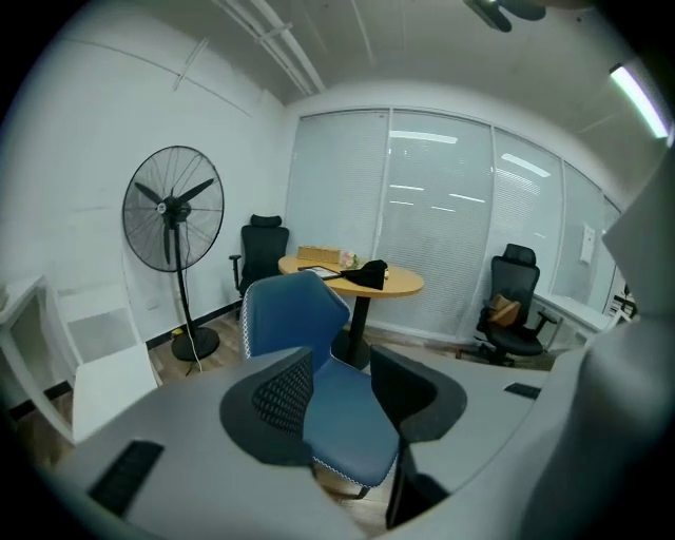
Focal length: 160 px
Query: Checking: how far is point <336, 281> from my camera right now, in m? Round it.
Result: 0.7
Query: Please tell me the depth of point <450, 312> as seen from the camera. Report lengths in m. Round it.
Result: 1.4
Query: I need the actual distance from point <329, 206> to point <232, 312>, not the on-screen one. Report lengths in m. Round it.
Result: 1.5
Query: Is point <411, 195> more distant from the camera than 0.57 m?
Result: Yes.
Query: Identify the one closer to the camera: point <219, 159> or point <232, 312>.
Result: point <219, 159>
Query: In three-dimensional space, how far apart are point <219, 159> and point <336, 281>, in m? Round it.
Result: 1.5
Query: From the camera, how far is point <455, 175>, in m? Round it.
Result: 1.2
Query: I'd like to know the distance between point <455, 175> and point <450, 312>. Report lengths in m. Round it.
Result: 1.3
